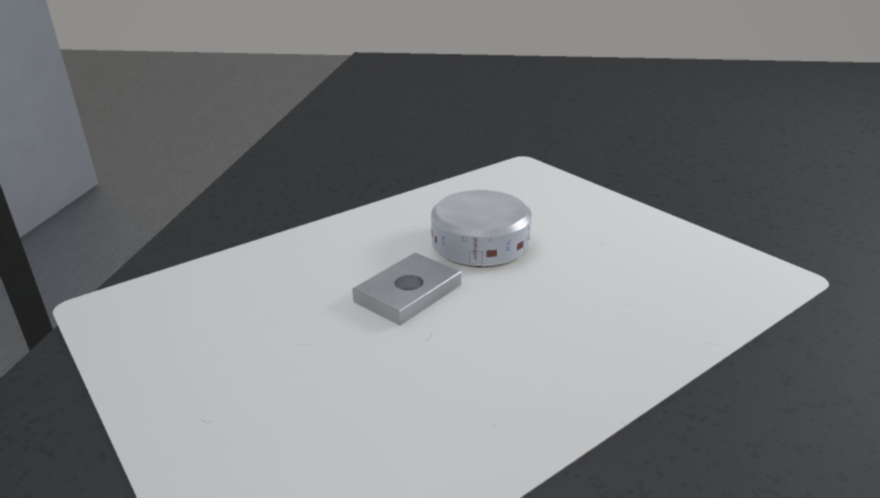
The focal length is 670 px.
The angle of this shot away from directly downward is 61 degrees.
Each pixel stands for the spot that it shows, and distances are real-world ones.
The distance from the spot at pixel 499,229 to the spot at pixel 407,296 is 9.7cm.
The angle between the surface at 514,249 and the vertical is 0 degrees.
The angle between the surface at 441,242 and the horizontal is 90 degrees.
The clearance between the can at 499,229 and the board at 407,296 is 1.9cm.
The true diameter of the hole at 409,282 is 2.2cm.
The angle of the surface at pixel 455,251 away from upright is 0 degrees.
